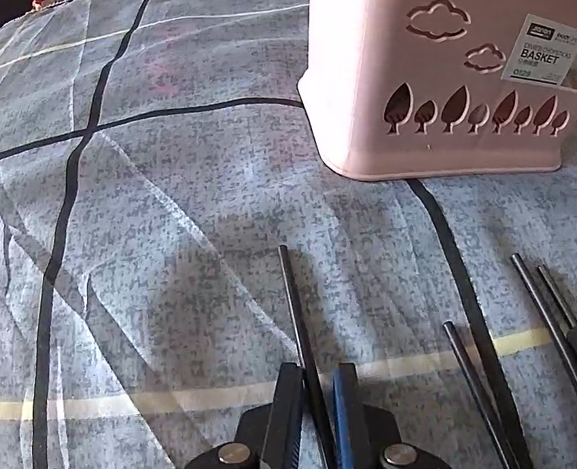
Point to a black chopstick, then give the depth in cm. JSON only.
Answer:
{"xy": [294, 299], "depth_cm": 14.0}

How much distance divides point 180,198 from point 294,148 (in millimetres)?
61

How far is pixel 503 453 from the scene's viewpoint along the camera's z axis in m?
0.104

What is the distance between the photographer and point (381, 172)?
0.591 ft

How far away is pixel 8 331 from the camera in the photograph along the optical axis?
0.424ft

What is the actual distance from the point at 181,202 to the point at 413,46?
0.370 ft

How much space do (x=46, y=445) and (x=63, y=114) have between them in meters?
0.191

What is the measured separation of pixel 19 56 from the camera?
29.3cm

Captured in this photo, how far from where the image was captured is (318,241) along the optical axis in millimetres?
155

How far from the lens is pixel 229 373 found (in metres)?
0.123

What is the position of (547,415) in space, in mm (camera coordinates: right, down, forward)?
(91, 63, 110)

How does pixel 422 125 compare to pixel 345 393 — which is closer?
pixel 345 393

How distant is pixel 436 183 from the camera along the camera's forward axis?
6.99 inches

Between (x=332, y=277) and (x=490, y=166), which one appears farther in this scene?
(x=490, y=166)

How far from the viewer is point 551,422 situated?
0.109m

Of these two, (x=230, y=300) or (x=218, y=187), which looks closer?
(x=230, y=300)

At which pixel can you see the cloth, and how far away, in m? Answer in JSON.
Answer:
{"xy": [130, 207], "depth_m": 0.166}

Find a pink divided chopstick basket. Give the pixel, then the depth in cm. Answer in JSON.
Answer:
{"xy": [457, 75], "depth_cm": 14.7}

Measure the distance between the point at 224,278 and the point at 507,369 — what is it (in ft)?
0.357

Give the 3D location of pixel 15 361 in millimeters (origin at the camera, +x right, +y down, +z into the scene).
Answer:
(-106, 45, 122)
